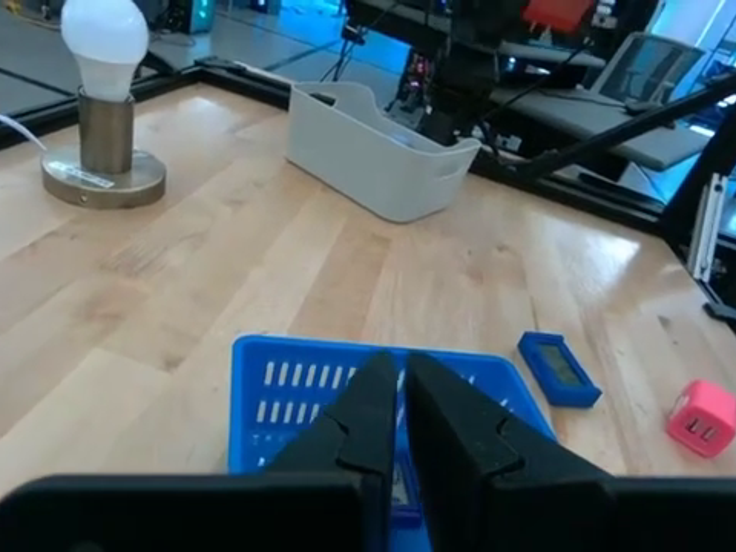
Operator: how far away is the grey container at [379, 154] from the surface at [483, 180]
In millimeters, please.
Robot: 293mm
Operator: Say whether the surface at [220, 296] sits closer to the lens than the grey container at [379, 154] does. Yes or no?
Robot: yes
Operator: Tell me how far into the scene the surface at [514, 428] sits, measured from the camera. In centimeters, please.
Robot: 7.1cm
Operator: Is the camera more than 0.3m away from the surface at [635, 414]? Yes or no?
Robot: yes
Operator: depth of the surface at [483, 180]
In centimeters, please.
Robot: 74.2cm
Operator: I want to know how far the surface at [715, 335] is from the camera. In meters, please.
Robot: 0.522m
